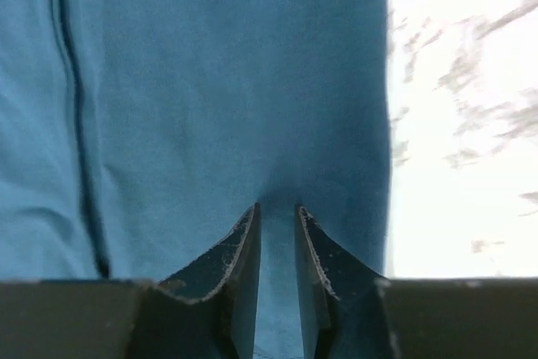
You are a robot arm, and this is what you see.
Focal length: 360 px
**Say whether the teal cloth near (176, 86) is left of the gripper. Reply YES or NO.**
YES.

**Along the line the hand is pointing, how far ahead of the fingertips does the teal cloth near (176, 86) lie (inches)?**
1.6 in.

